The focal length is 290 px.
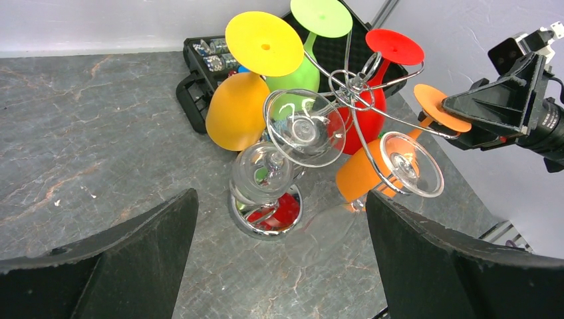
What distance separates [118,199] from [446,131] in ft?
1.609

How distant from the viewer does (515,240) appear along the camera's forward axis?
0.756 meters

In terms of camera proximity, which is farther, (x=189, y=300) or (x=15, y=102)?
(x=15, y=102)

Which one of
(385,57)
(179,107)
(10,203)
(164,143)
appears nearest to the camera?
(385,57)

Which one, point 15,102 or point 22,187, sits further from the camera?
point 15,102

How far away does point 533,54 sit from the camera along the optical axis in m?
0.318

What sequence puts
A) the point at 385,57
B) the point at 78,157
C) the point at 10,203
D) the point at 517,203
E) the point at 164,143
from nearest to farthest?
the point at 385,57, the point at 10,203, the point at 78,157, the point at 164,143, the point at 517,203

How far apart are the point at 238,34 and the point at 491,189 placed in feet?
2.767

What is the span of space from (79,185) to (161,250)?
46.0cm

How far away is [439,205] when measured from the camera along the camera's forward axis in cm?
73.1

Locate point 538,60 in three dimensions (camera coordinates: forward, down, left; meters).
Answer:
(0.312, -0.110, -0.277)

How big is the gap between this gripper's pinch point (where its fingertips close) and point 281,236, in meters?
0.403

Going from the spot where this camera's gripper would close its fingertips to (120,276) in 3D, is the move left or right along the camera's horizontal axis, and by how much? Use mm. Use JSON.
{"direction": "left", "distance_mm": 44}

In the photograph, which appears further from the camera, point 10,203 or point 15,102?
point 15,102

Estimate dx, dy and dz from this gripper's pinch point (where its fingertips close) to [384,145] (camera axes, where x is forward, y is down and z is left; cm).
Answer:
(10.2, -3.1, -8.8)

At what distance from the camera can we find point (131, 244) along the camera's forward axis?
8.4 cm

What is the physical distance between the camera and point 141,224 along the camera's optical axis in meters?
0.096

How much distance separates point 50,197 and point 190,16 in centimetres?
47.2

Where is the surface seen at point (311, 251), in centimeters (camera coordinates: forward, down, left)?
(54.2, 17.2, -4.7)

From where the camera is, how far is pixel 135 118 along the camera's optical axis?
0.556 m

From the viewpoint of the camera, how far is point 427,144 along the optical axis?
845 millimetres

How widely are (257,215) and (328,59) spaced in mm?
428

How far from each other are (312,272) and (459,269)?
1.594ft

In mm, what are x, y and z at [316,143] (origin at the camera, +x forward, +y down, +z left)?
(232, -13, -24)

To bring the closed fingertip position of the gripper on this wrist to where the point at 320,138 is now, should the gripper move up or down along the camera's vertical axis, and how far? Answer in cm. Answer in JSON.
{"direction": "up", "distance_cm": 3.7}

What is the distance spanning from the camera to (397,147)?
26.1cm

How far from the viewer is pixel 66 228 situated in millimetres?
425
